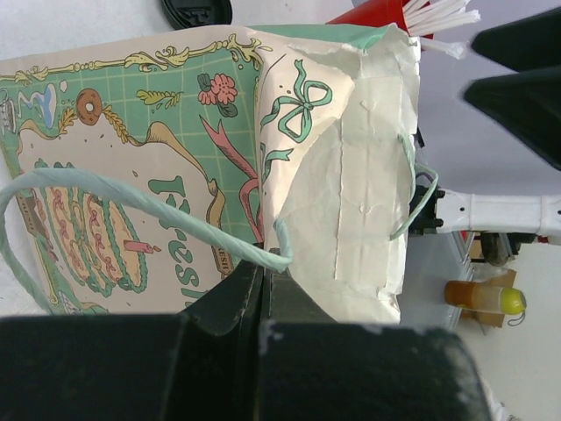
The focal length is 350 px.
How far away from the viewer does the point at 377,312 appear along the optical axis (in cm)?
25.3

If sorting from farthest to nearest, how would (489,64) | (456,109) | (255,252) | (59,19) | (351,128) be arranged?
(456,109), (489,64), (59,19), (351,128), (255,252)

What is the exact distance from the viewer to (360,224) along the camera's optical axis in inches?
10.05

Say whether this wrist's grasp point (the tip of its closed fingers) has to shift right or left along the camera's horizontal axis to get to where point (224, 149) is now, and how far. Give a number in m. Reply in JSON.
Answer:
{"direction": "left", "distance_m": 0.021}

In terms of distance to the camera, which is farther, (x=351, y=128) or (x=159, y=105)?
(x=351, y=128)

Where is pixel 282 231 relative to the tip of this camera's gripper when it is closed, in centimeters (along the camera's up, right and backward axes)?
(1.0, 0.7, 1.2)

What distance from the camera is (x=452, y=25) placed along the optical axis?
535 millimetres

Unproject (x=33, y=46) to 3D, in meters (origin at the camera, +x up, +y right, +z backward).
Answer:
(0.154, -0.226, -0.314)

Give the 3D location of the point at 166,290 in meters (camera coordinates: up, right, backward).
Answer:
(-0.047, -0.069, -0.210)

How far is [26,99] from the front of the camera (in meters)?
0.234

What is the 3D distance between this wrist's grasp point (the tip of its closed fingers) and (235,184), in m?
0.040

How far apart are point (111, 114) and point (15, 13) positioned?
0.214 m

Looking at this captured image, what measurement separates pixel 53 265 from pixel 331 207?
0.220 metres

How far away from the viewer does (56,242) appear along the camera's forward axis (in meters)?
0.255

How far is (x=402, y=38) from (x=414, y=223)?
399 millimetres

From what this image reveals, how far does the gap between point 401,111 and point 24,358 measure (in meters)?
0.234

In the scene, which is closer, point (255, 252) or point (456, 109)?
point (255, 252)

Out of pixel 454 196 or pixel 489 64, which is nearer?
pixel 454 196

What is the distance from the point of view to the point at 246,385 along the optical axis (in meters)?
0.062

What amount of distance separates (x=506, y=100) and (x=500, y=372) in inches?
83.30

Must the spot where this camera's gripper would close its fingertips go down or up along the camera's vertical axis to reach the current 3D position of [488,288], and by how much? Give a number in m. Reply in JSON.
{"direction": "down", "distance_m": 0.158}

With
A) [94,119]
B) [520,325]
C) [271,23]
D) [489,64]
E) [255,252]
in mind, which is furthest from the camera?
[520,325]

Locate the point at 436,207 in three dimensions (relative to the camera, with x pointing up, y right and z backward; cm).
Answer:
(1.1, 24.7, -53.9)

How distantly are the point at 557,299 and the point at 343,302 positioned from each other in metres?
2.165

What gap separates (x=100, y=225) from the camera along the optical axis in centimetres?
22.4

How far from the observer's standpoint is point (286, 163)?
138mm

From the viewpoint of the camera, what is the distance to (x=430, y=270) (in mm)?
839
